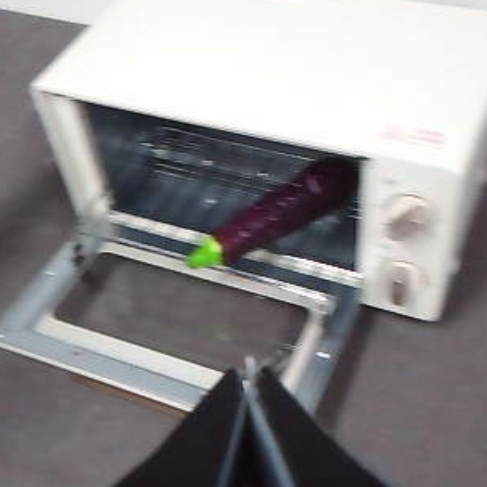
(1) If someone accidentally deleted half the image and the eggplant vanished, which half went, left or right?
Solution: Right
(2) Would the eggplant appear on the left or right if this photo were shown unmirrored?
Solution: Right
